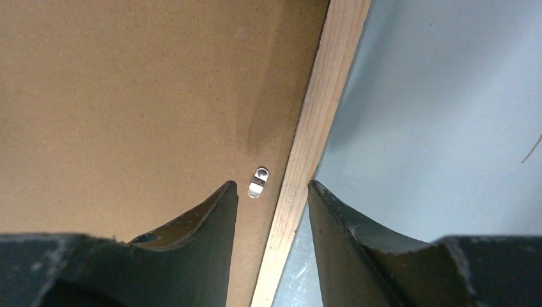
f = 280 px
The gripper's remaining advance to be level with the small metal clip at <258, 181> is 1.0 centimeters.
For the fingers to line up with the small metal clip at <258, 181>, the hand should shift 0.8 centimeters to the left.
